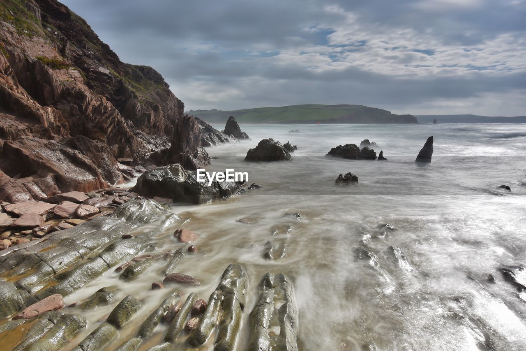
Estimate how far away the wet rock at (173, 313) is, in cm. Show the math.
Edges: (180, 300), (165, 322)
Actual span ≈ 35.8 cm
Span in the image = √((180 - 165)² + (322 - 300)²) = 27 px
Focal length ≈ 270 px
Depth = focal length × actual span / span in the image = 270 × 35.8 / 27 = 358.0 cm
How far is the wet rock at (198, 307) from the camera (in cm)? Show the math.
Edges: (202, 298), (193, 315)
Actual span ≈ 26.3 cm
Span in the image = √((202 - 193)² + (315 - 298)²) = 19 px
Depth = focal length × actual span / span in the image = 270 × 26.3 / 19 = 373.7 cm
